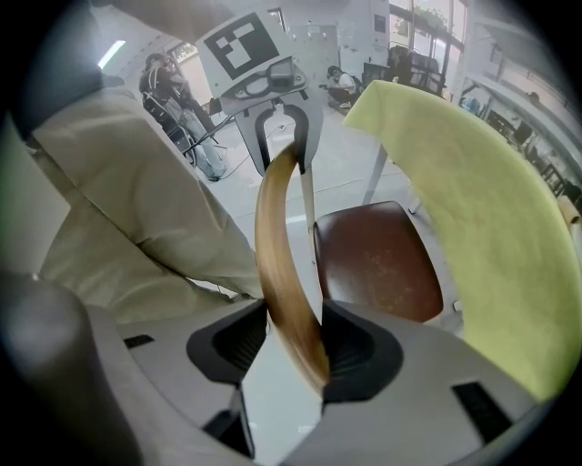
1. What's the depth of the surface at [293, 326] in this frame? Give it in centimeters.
8.8 cm or so.
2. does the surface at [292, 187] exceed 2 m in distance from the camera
no
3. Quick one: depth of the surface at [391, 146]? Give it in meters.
It's roughly 0.312 m from the lens.
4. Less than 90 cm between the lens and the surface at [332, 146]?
no
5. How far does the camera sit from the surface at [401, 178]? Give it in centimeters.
The camera is 107.7 cm from the surface at [401, 178].
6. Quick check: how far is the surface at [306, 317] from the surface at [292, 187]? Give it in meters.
It comes to 1.254 m.
